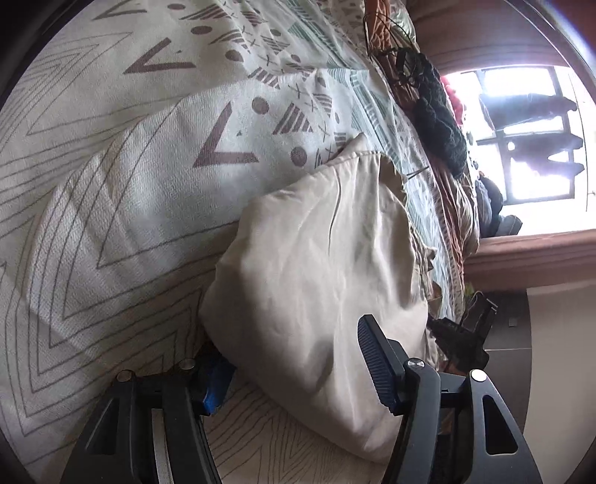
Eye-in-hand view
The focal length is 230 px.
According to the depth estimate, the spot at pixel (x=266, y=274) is 9.1 cm from the camera.
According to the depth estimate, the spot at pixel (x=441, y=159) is 68.7 cm from the camera.
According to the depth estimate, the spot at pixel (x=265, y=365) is 9.4 cm from the camera.
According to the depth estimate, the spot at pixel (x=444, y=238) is 71.8 cm from the camera.
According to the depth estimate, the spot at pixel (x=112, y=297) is 6.2 cm from the camera.
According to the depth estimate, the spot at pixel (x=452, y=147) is 63.6 cm from the camera.
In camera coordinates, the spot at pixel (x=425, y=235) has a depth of 48.4 cm.
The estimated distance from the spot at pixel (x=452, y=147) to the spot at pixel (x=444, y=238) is 34.8 cm.
